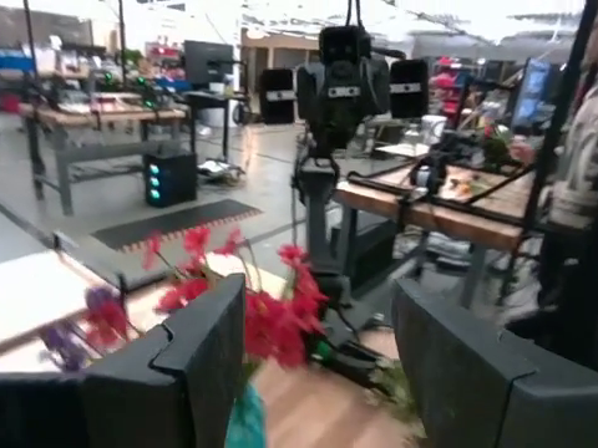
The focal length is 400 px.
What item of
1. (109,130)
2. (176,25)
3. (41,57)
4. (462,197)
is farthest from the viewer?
(176,25)

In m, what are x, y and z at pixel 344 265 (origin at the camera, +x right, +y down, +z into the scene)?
(0.211, 0.195, 1.889)

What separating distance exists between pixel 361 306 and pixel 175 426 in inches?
31.74

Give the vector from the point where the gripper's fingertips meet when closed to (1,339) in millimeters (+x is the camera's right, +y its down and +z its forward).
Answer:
(-363, 118, 357)

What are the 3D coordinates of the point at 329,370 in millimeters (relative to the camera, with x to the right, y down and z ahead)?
(52, 249, 685)

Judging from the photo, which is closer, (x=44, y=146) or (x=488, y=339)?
(x=488, y=339)

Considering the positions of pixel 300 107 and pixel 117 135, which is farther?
pixel 117 135

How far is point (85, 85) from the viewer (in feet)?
11.20

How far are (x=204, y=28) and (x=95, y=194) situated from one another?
2.36 m

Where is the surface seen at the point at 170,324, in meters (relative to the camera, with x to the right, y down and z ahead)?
(-0.024, 0.019, 0.074)

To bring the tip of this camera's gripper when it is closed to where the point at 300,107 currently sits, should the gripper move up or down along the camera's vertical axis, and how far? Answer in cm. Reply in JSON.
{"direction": "up", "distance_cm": 14.8}

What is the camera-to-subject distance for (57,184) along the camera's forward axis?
3234mm

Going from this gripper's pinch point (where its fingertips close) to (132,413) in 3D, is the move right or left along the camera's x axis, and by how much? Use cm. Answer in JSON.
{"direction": "left", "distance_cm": 2.7}

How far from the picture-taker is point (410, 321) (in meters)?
0.10

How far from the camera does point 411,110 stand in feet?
1.51

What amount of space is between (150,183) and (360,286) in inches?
86.54

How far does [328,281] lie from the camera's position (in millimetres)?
687

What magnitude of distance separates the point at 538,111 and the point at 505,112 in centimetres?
24.0

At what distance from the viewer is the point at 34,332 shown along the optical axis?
490 mm

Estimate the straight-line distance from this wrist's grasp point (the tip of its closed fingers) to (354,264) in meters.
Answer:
1.89

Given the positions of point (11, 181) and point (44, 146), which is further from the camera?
point (11, 181)

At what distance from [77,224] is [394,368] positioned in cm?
318.2

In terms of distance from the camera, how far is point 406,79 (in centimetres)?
45.2

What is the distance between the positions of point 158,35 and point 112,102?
1596 mm

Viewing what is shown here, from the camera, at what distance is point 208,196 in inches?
156.48

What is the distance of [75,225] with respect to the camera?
3.05 m

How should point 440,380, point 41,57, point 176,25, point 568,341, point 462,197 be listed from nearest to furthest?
point 440,380 < point 568,341 < point 462,197 < point 41,57 < point 176,25
